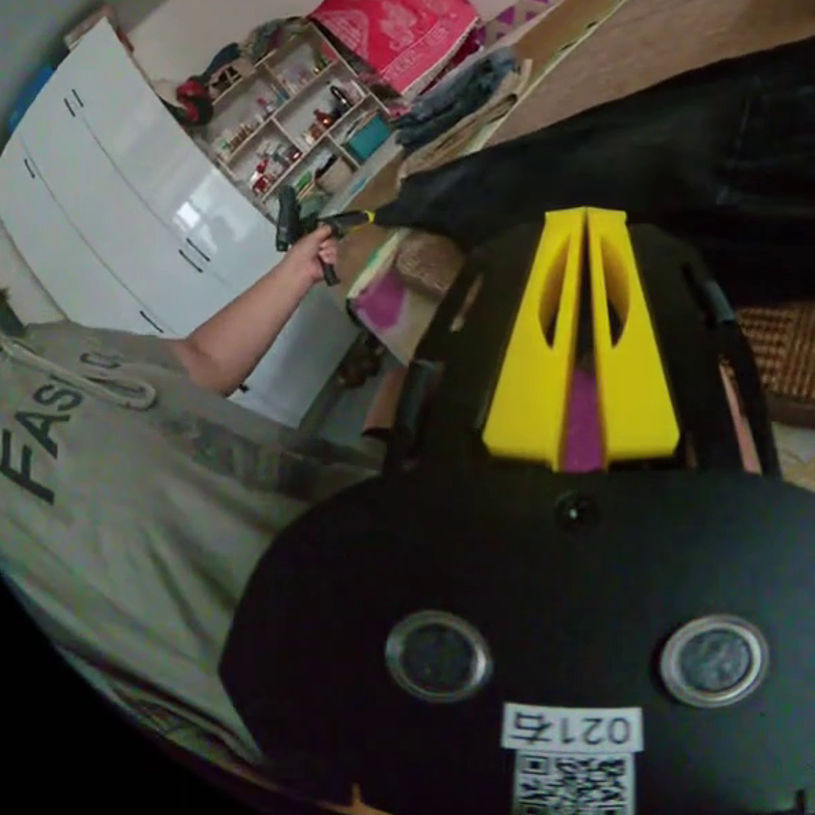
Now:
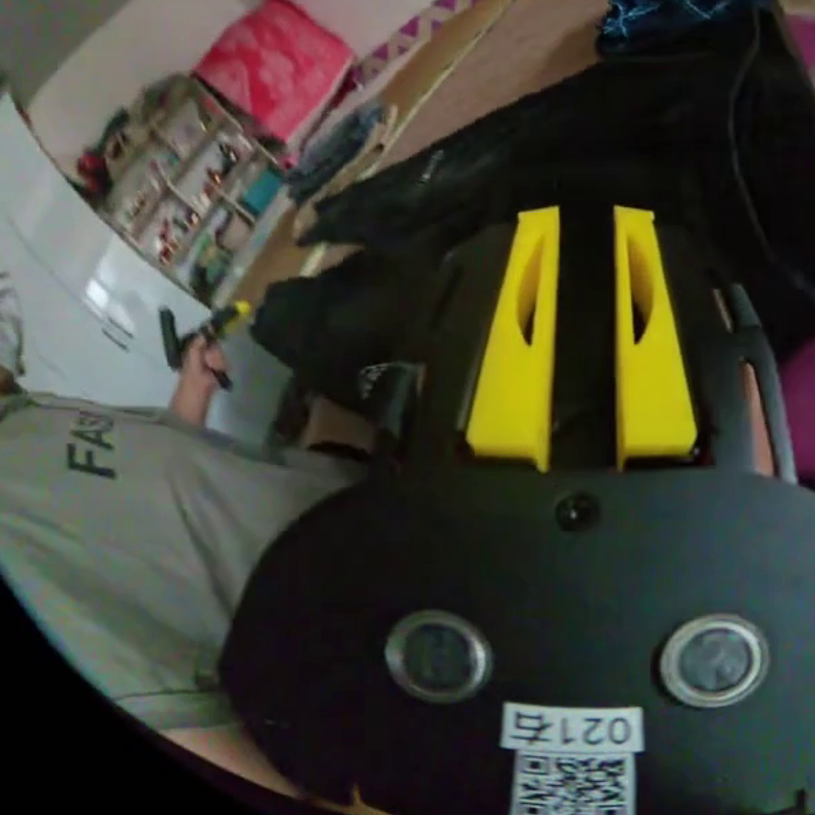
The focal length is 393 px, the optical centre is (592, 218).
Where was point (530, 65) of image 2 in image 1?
[717, 17]
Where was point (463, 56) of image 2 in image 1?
[611, 15]
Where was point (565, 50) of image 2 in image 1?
[768, 3]
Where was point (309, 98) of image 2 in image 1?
[429, 52]
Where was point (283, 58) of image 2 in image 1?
[405, 11]
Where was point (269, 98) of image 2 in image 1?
[388, 48]
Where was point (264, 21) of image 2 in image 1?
out of view
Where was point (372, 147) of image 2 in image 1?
[503, 97]
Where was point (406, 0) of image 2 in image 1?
out of view
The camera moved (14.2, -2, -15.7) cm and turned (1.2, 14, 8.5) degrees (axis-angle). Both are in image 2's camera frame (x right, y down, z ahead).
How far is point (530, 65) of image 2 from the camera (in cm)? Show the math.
In image 1: (717, 17)
Lens distortion: too large to triangulate
Estimated depth ≈ 79.8 cm
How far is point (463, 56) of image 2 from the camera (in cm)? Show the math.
In image 1: (611, 15)
Lens distortion: too large to triangulate
Estimated depth ≈ 123.3 cm
